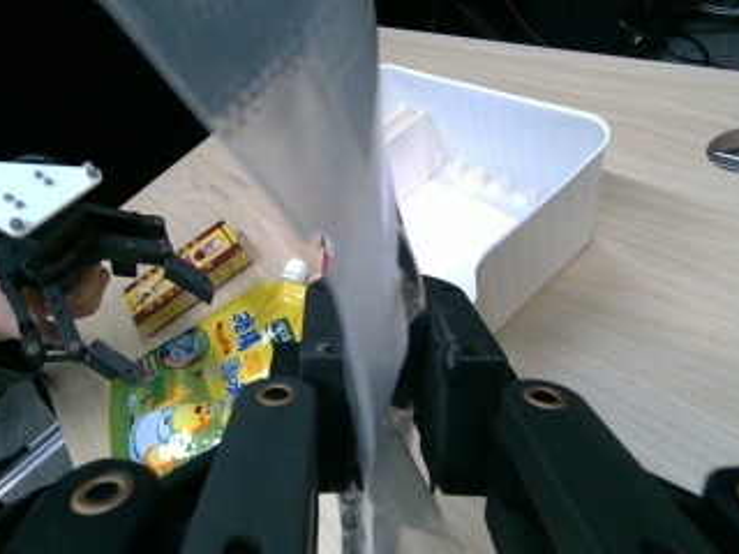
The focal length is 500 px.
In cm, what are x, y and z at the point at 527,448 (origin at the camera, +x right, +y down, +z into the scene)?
(1.9, 2.1, 6.3)

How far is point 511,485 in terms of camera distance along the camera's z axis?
2.79 inches

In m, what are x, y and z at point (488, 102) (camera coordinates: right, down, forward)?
(0.084, -0.125, 0.367)

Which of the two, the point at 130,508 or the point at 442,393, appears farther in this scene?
the point at 442,393

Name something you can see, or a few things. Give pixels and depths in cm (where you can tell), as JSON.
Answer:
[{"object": "clear bag", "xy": [326, 174]}, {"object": "white tray", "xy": [534, 148], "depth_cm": 36.1}, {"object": "yellow pouch", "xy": [197, 370], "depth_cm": 38.4}, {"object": "small red-and-yellow box", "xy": [213, 250], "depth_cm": 46.7}]

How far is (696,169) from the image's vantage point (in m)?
0.379

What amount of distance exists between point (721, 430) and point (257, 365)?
280 millimetres

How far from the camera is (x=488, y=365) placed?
0.076m

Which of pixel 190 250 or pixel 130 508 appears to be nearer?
pixel 130 508

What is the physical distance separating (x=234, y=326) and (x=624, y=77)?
0.412m

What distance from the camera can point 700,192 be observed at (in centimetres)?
36.6

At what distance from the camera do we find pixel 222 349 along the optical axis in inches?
15.52

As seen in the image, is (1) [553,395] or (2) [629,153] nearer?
(1) [553,395]

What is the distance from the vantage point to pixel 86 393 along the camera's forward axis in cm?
43.6

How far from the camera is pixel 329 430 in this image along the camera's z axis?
0.078 metres

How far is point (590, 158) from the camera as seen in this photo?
0.290 meters

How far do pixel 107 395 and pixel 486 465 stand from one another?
1.424 ft

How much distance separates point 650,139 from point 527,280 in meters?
0.185
